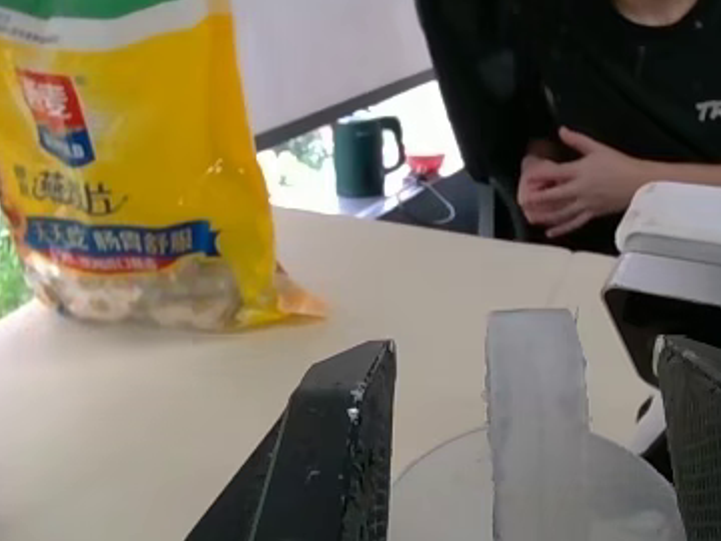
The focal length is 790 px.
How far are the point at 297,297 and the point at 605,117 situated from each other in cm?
57.8

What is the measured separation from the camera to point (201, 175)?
53.5 centimetres

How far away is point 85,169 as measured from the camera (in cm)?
51.4

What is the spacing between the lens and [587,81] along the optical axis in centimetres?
99.2

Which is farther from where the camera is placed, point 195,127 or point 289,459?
point 195,127

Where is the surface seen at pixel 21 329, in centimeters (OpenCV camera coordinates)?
(-24.5, 4.4, 60.0)

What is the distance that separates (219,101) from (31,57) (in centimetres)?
11.2

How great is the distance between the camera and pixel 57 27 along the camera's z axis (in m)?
0.491

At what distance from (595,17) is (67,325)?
724 millimetres

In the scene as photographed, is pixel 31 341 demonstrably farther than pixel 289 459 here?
Yes

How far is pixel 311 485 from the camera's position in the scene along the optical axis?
0.069 m

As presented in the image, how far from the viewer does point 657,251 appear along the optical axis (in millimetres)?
152

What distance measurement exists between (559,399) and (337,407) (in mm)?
26

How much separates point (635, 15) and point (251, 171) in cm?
62.2

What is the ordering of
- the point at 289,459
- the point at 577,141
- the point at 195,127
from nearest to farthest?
the point at 289,459, the point at 195,127, the point at 577,141

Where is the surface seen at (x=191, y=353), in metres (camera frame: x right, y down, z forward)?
(-0.117, 0.059, 0.566)

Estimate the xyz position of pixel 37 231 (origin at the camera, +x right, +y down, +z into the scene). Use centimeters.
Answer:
(-21.7, -2.6, 56.2)

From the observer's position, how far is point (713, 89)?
937 mm

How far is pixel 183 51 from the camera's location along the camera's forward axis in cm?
50.2

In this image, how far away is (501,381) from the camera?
0.300 ft

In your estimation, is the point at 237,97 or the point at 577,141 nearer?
the point at 237,97

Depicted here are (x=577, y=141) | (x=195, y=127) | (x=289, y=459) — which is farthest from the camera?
(x=577, y=141)

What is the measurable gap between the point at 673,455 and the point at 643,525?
15mm
